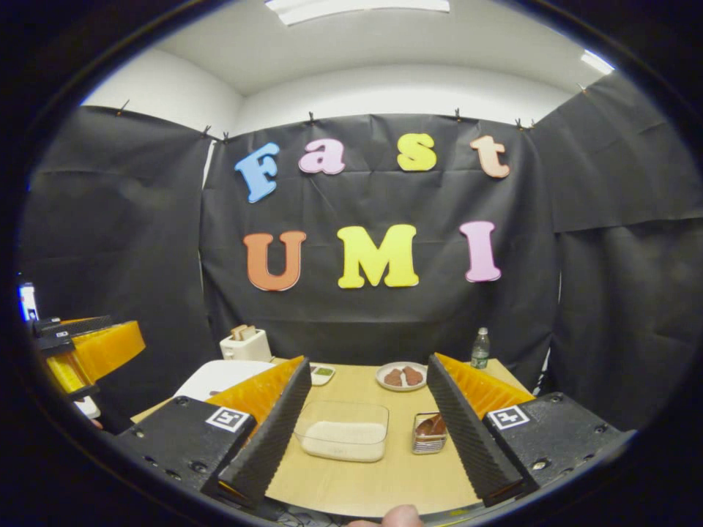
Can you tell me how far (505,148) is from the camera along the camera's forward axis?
3.233 feet

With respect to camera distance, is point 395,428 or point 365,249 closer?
point 395,428

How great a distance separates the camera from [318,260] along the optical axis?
1065 mm

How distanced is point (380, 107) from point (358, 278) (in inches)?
46.83

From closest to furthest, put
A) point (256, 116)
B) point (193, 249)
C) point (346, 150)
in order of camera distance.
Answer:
point (193, 249) < point (346, 150) < point (256, 116)

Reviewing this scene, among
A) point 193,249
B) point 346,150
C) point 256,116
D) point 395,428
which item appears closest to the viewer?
point 395,428

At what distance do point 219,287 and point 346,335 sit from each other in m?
0.66

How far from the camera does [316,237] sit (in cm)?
107.7

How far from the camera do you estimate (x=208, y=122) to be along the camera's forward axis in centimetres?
110.4

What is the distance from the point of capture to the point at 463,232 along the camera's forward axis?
3.221 ft

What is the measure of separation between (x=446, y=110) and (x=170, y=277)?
6.165ft

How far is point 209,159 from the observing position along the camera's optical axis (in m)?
1.00

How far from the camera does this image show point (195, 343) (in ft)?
3.02

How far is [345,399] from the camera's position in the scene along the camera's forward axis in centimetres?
63.9

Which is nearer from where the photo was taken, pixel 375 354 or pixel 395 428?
pixel 395 428

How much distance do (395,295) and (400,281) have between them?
0.07m

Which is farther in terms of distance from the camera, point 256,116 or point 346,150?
point 256,116

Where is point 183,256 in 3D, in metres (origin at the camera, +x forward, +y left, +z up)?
(0.938, 0.825, 0.044)

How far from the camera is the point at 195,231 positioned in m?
0.97

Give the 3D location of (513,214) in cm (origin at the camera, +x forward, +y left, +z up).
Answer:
(93.4, -79.0, 28.3)

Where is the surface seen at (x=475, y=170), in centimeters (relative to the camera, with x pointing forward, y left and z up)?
(100.5, -63.0, 54.8)

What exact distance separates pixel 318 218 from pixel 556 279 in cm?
125.2

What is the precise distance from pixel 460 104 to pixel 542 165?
0.70 metres
